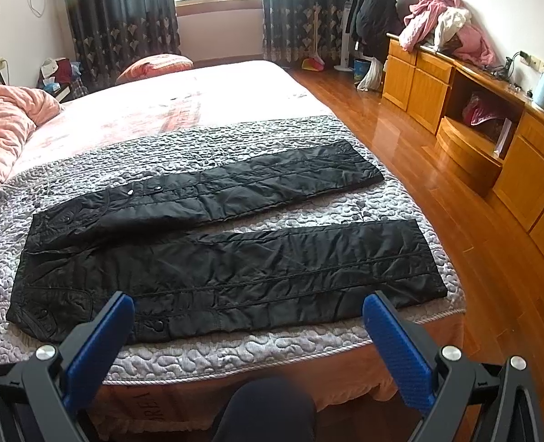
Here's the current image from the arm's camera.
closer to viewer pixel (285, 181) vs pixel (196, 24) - pixel (285, 181)
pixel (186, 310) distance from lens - 41 cm
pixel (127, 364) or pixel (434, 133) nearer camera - pixel (127, 364)
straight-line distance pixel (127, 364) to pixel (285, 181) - 48 cm
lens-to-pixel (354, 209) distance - 58 cm
